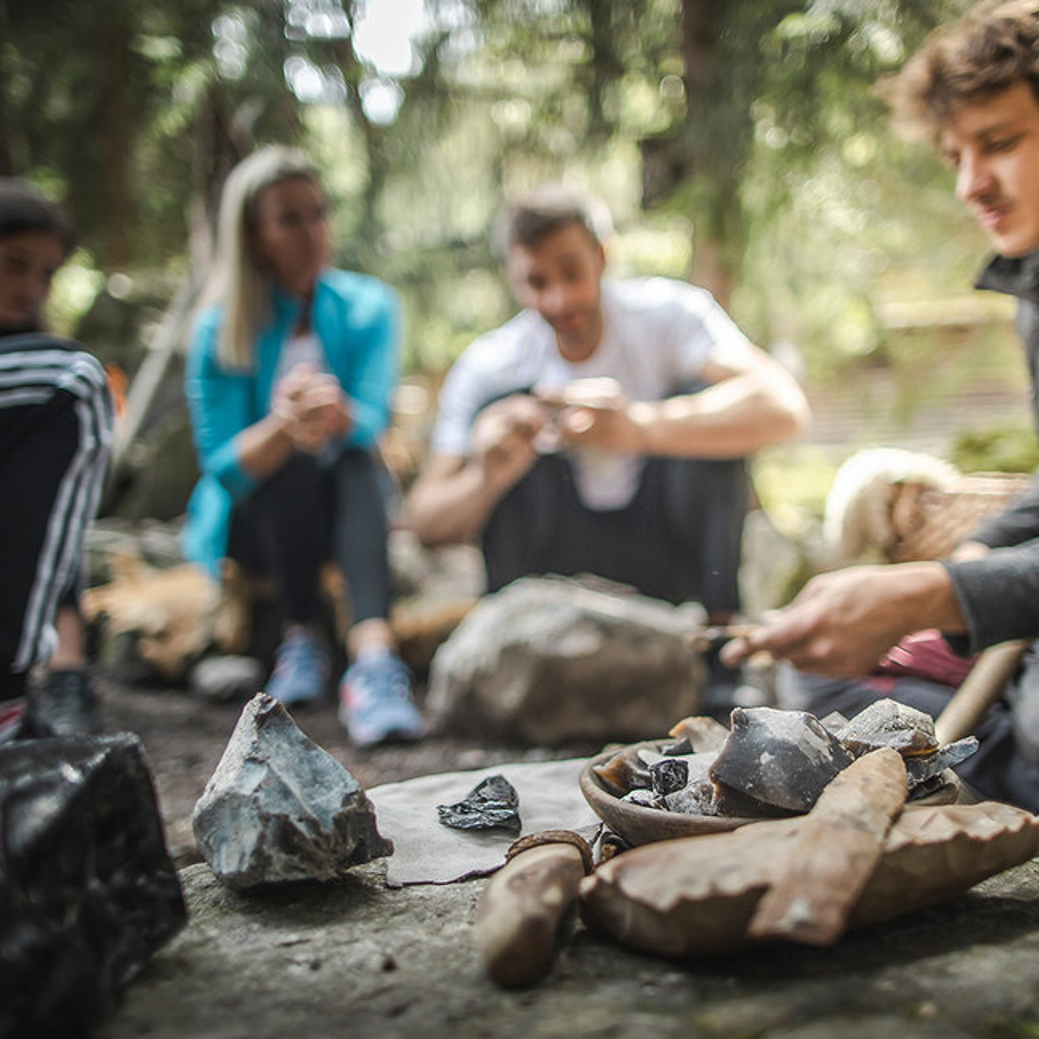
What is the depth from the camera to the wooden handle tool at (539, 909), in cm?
96.3
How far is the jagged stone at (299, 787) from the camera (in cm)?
120.1
